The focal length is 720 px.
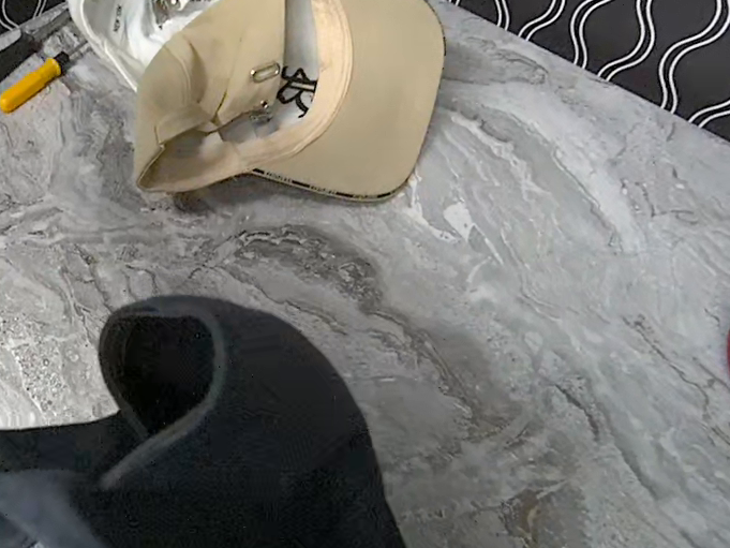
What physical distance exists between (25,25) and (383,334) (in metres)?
0.51

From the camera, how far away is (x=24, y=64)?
0.66 metres

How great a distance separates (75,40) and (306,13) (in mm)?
256

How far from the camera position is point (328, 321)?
0.54m

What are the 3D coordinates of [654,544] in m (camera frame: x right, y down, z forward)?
(0.150, 0.142, 0.488)

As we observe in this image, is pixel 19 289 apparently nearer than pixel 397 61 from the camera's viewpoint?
Yes

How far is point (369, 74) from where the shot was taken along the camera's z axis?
62.6cm

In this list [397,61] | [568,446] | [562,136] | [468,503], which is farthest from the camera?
[562,136]

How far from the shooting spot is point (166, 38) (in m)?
0.67

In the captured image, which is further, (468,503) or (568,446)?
(568,446)

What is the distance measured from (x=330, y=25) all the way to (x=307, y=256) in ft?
0.60

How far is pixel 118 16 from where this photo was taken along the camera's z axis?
2.136 feet

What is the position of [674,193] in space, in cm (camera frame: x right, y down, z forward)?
(22.1, -5.9, 67.5)

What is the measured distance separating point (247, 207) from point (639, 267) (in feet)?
0.94

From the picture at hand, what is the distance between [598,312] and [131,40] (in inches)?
17.41

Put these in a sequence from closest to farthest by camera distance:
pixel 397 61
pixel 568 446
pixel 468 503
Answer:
pixel 468 503, pixel 568 446, pixel 397 61

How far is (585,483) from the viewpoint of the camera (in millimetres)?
503

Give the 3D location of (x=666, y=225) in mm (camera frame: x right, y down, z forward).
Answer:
(208, -34, 651)

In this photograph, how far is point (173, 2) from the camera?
26.83 inches

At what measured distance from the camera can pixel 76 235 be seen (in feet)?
1.80

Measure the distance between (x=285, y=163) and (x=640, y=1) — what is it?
0.34 m

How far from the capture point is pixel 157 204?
1.911 feet
